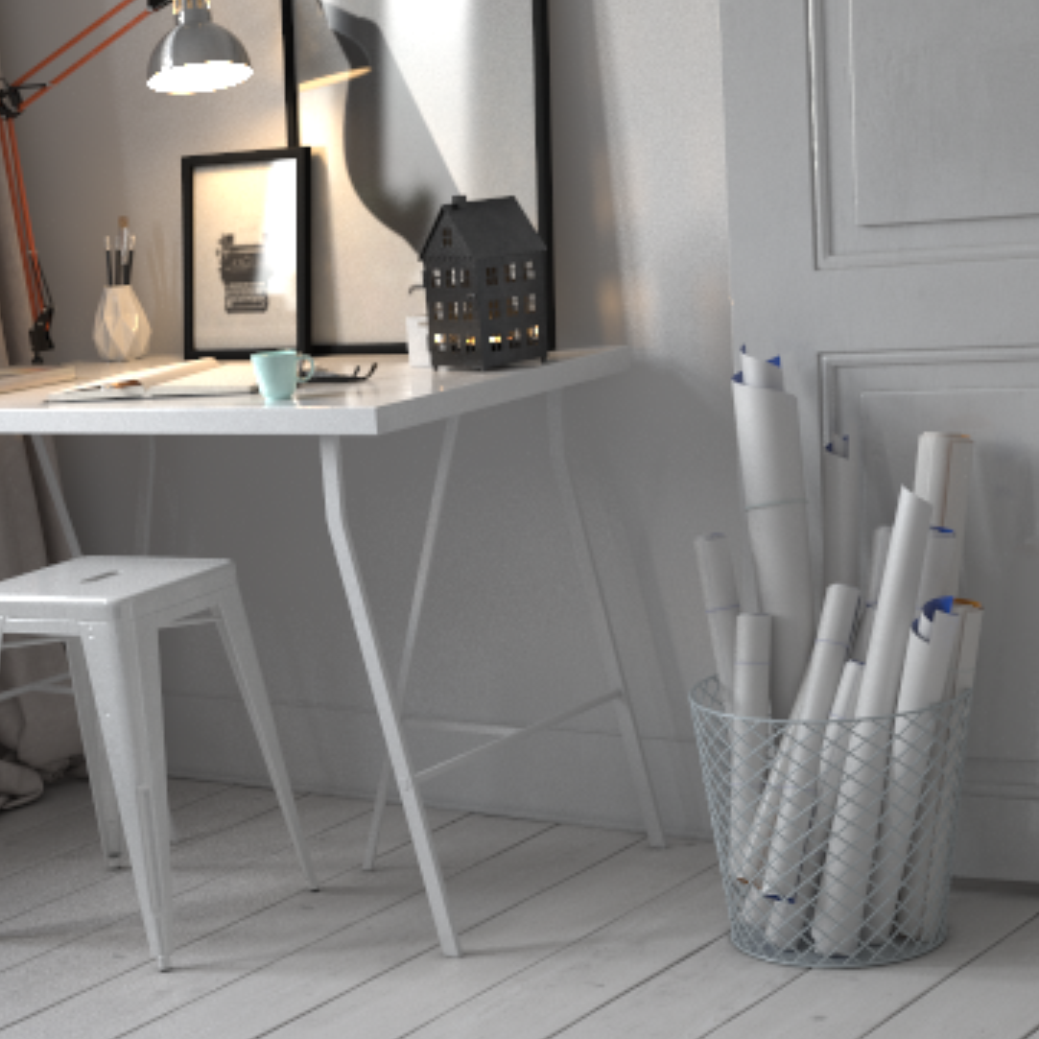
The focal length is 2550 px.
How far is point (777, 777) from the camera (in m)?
3.463
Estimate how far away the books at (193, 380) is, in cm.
385.7
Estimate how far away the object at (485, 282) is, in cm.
371.0
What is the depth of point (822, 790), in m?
3.404
